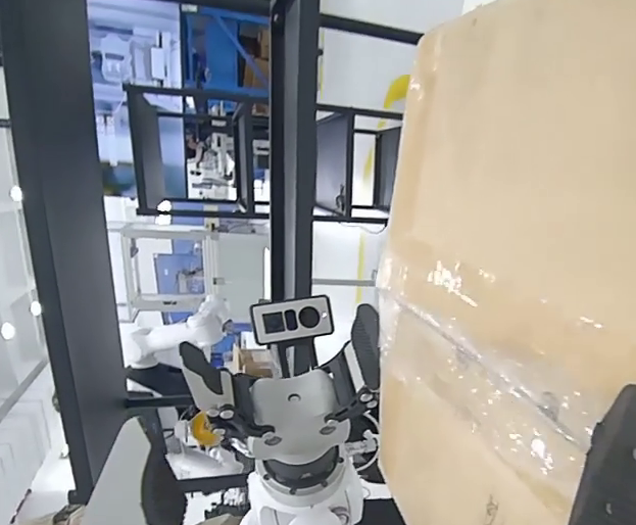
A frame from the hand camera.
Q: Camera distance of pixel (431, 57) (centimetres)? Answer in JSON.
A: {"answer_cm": 24.6}
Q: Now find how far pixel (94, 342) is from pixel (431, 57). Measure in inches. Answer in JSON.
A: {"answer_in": 28.2}
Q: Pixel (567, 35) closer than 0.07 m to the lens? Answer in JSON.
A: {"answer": false}
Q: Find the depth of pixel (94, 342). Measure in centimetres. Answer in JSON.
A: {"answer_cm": 80.4}
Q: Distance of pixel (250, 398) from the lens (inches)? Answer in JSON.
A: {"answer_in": 13.1}
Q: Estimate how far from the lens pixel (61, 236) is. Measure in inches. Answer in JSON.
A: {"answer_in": 28.3}
